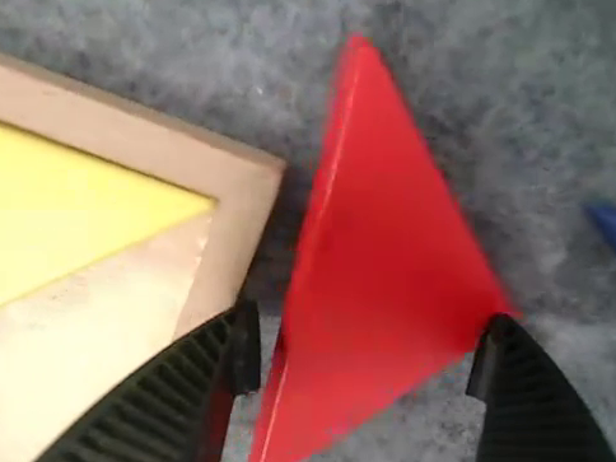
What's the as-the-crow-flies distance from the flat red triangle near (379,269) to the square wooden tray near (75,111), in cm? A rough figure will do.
7 cm
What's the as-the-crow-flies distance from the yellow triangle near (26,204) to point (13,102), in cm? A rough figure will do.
2 cm
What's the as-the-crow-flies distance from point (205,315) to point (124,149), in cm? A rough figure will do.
4 cm
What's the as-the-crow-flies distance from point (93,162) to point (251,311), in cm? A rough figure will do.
4 cm
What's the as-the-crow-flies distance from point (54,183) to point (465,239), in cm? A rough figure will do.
8 cm
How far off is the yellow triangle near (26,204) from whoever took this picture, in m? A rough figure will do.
0.11 m
